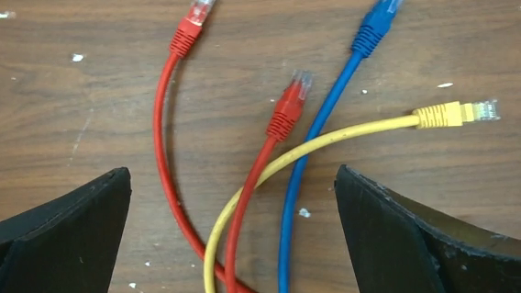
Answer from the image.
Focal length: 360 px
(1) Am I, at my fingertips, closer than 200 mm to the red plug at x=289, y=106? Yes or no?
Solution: Yes
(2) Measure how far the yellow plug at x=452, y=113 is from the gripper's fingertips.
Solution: About 0.133 m
